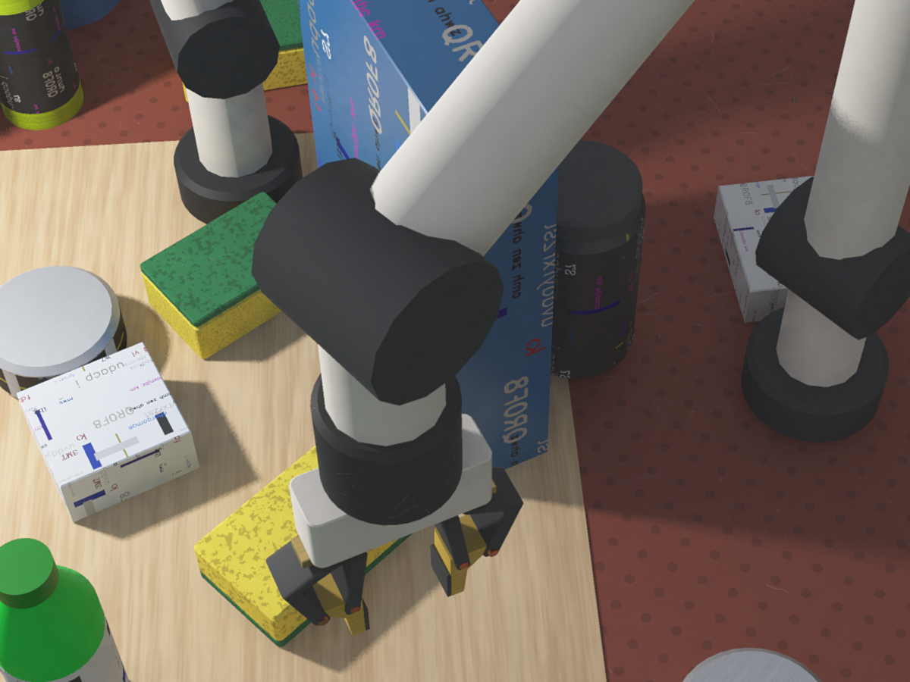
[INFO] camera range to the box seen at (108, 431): 97 cm
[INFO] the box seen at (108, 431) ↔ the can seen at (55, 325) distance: 9 cm
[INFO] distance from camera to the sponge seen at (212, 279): 104 cm
